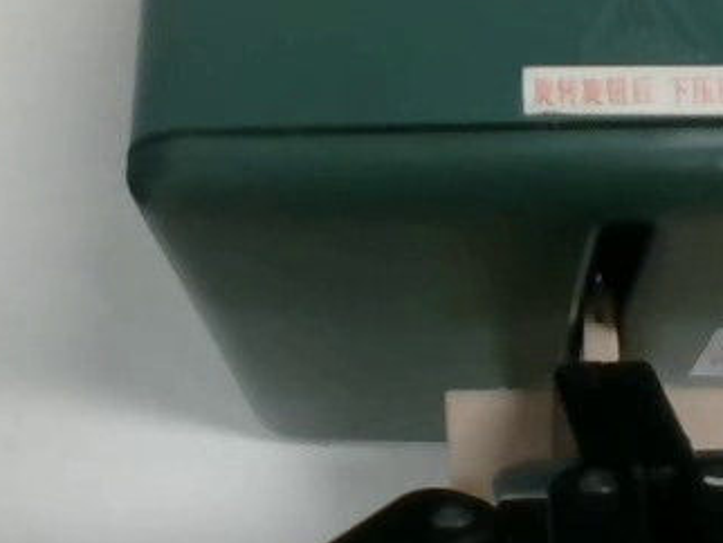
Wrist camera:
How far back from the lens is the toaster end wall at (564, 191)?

About 0.163 meters.

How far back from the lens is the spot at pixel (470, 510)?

About 0.146 meters.

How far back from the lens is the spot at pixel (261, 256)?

About 0.182 meters.

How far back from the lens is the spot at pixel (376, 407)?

About 0.270 meters.

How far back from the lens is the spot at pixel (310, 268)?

About 0.186 meters.

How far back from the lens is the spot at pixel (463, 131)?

About 0.161 meters.

